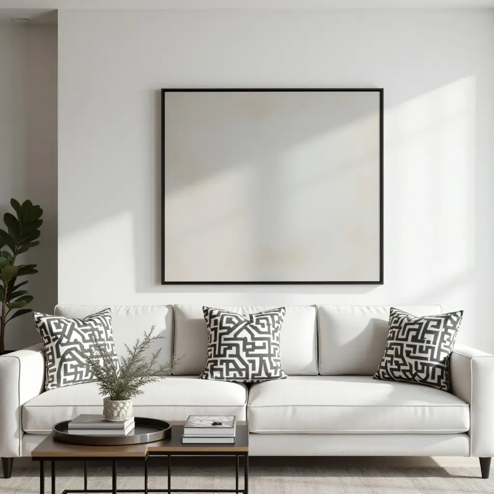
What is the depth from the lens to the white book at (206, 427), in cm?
227.9
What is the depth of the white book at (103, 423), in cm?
229.5
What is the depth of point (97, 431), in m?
2.273
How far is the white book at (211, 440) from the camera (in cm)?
226.4
